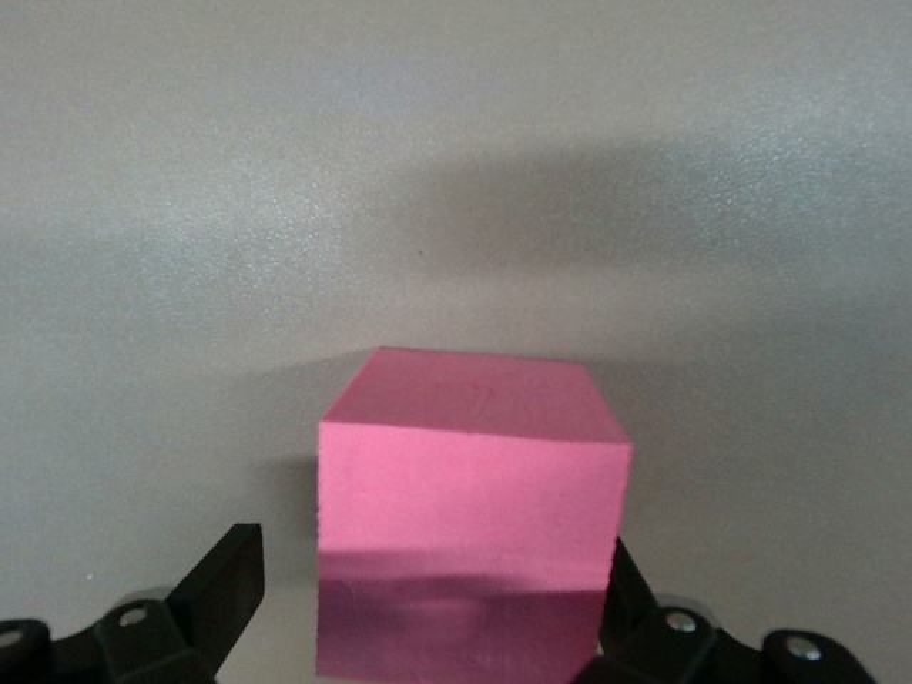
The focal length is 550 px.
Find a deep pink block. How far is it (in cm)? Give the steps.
Pixel: (473, 499)
Edge pixels: (317, 515), (620, 518)
Apparent size = √((620 − 317)² + (518 − 515)²) = 303 px
Physical size ≈ 5.9 cm
Distance from the camera = focal length × physical size ÷ apparent size = 550 × 5.9 ÷ 303 = 10.7 cm
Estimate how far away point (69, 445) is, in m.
0.172
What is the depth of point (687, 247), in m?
0.153
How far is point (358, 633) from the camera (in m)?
0.115
